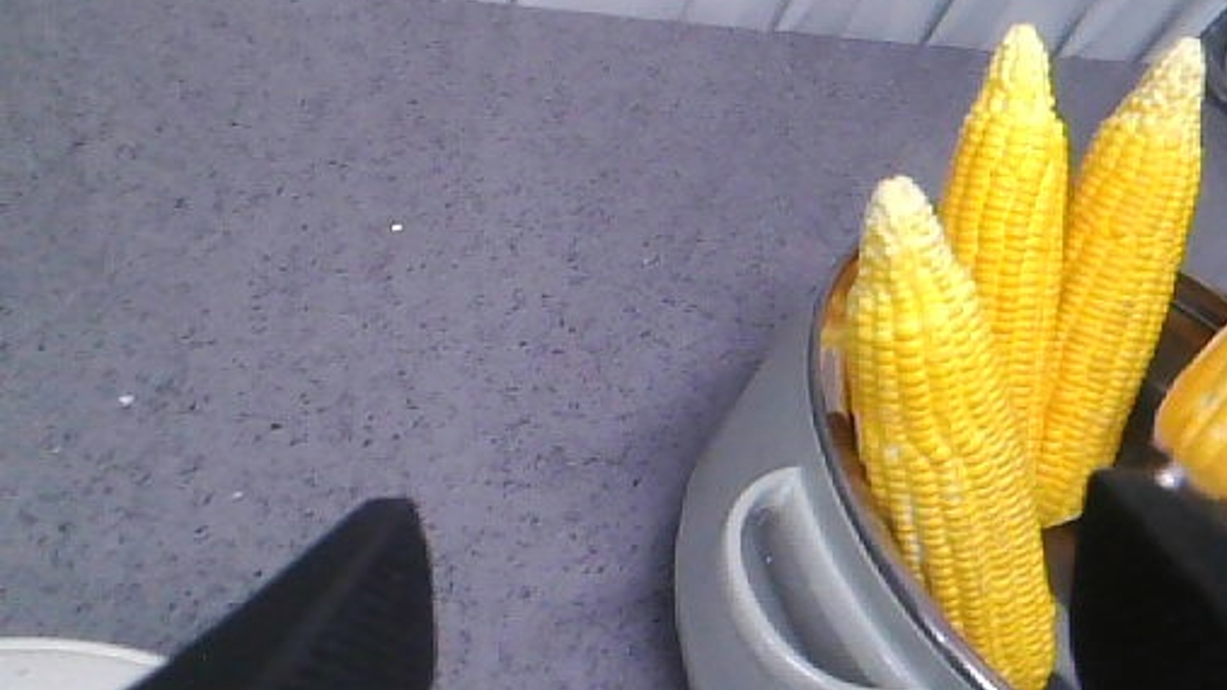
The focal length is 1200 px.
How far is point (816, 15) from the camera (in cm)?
78.6
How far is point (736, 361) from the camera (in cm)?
54.2
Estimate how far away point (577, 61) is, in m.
0.664
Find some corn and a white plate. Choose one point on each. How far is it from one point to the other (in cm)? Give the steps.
Corn: at (945, 456), depth ≈ 32.6 cm
White plate: at (56, 681), depth ≈ 32.0 cm
Offset across the image ≈ 24.3 cm
Depth offset = 32.6 - 32.0 = 0.6 cm
Distance = sqrt(offset across the image^2 + depth offset^2) = sqrt(24.3^2 + 0.6^2) = 24.3 cm
